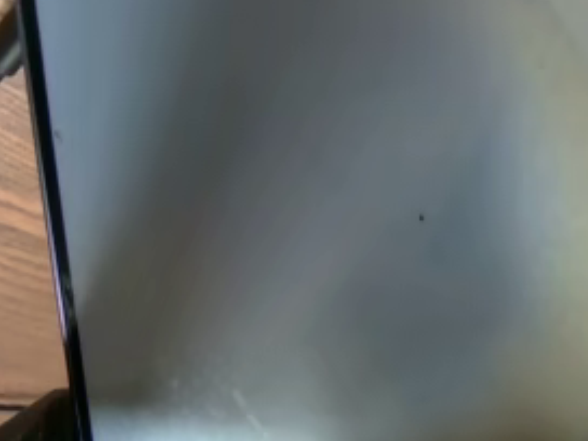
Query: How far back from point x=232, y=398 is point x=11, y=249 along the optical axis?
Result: Around 0.164m, I think.
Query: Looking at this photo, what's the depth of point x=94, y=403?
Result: 0.092m or so.
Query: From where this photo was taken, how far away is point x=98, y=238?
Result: Somewhere near 0.083m.
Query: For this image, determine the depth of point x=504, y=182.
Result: I'd say 0.074m.
